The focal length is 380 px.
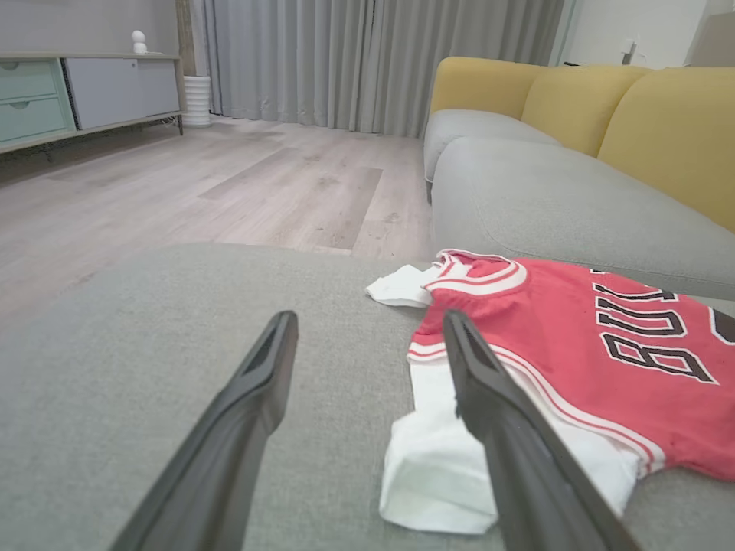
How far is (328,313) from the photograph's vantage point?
0.302 metres

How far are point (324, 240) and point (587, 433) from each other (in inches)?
46.98

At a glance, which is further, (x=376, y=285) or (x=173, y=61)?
(x=173, y=61)

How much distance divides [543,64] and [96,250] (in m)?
3.541

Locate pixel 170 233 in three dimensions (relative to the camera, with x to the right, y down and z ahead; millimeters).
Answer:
(-672, -145, 1275)

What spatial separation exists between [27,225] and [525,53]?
3562 millimetres

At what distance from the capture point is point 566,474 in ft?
0.191

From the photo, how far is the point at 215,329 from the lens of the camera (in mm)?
276

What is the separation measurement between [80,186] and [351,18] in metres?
2.624

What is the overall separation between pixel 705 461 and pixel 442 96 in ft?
9.141

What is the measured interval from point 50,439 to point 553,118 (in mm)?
2261

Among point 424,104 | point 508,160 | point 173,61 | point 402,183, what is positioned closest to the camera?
point 508,160

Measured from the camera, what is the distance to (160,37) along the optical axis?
107.55 inches

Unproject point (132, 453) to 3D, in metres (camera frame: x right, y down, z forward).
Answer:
(-0.120, 0.091, 0.183)

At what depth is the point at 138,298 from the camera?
313 millimetres

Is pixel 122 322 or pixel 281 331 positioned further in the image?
pixel 122 322

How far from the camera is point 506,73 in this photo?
96.37 inches

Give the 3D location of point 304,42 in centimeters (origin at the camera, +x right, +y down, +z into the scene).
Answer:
(-54.9, -202.8, 329.7)

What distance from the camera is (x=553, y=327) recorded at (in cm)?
27.1

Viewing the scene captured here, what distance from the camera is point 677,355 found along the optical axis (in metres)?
0.251

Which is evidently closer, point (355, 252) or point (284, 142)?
point (355, 252)

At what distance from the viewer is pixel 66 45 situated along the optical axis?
2025 mm

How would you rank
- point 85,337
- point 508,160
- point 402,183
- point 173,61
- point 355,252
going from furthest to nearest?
1. point 173,61
2. point 402,183
3. point 355,252
4. point 508,160
5. point 85,337
